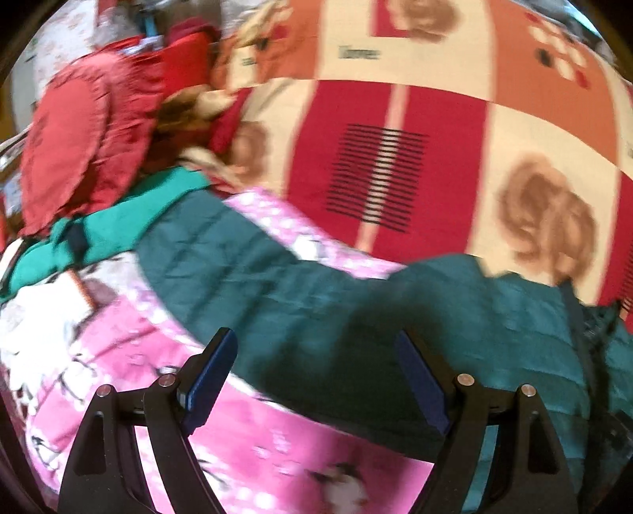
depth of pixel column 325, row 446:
152 mm.
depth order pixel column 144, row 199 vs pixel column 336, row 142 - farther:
Pixel column 336, row 142.
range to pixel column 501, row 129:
210 mm.
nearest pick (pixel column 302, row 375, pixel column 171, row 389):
Pixel column 171, row 389.
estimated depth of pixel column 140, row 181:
255 mm.
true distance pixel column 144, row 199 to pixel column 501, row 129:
466 mm.
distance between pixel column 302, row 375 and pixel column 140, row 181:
315 mm.
